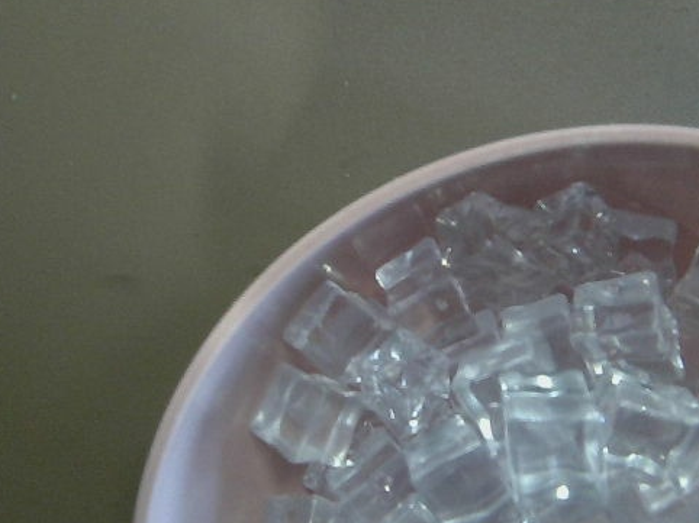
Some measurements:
| pixel (54, 473) distance from lens (inches) | 9.8 |
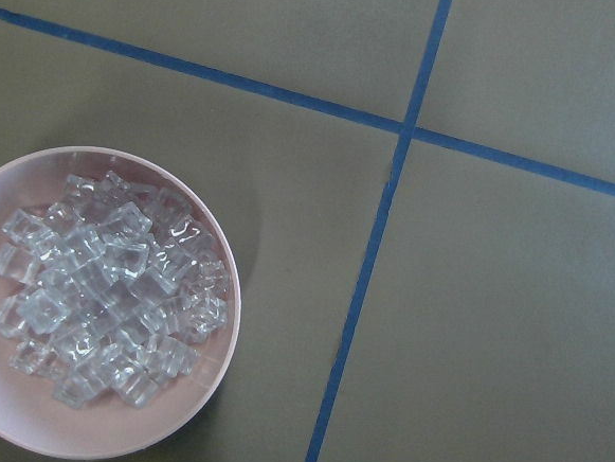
| pixel (505, 334) distance from lens (inches) | 16.4 |
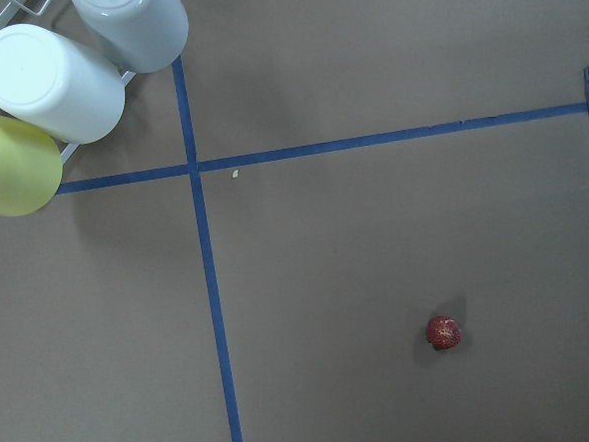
| pixel (436, 208) distance from lens (inches) | 17.8 |
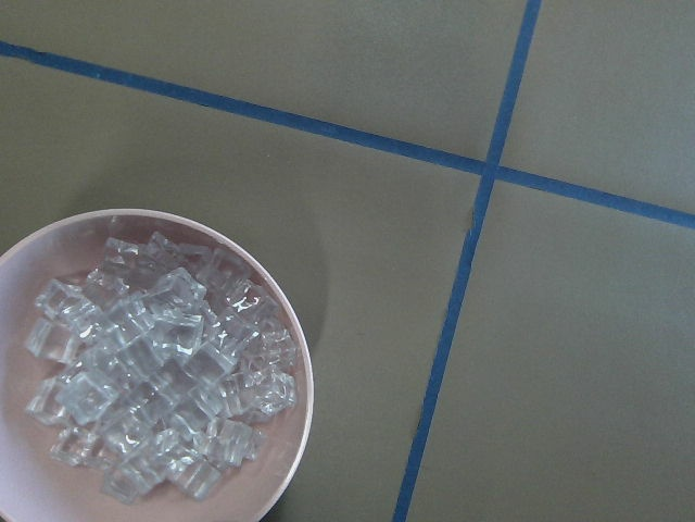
| pixel (149, 502) distance from lens (inches) | 12.8 |
